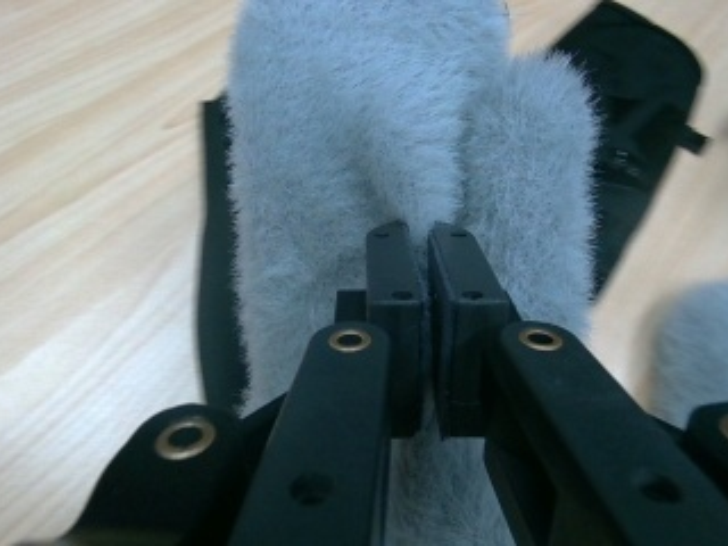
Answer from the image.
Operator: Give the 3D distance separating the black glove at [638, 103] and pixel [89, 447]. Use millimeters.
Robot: 327 millimeters
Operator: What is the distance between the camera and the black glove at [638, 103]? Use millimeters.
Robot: 282 millimeters
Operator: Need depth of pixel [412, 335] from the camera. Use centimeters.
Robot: 8.4 centimeters
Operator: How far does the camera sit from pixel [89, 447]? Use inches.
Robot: 7.6 inches
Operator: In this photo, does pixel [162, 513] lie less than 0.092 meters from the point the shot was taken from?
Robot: yes
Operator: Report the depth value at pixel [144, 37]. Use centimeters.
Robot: 29.4 centimeters
